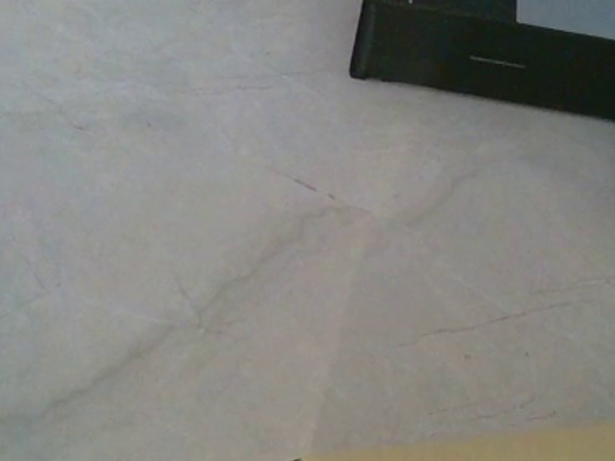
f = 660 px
Input: What depth would a depth sensor at the camera report for the surface at (193, 190)?
Output: The depth is 0.249 m.
Input: I want to know how far the surface at (136, 359) is from the camera.
Output: I'd estimate 0.212 m.
Input: is the camera less than 0.69 m away from the surface at (533, 113)
Output: yes
Input: Which lies at the greater depth: the surface at (74, 44) or the surface at (89, 334)?
Output: The surface at (74, 44) is more distant.
Input: Estimate the distance between the camera and the surface at (597, 292).
Output: I'd say 0.233 m.
Input: Can you measure the surface at (74, 44) to the surface at (533, 113)?
Output: Approximately 0.195 m.
Input: From the camera's point of view, is the surface at (426, 334) more than 0.33 m away?
Output: no
Input: how far between the surface at (426, 334) and the surface at (193, 190)
Output: They're about 0.101 m apart.
